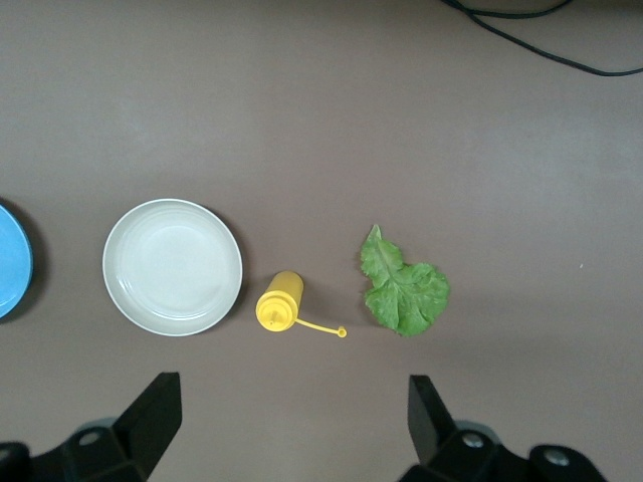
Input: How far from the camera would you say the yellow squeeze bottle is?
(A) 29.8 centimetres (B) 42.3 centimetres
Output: B
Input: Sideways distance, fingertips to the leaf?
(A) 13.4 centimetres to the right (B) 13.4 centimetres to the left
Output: A
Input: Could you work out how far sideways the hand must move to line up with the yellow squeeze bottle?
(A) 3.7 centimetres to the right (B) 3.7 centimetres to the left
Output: B
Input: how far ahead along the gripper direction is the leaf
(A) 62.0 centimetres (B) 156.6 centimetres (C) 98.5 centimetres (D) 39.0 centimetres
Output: D
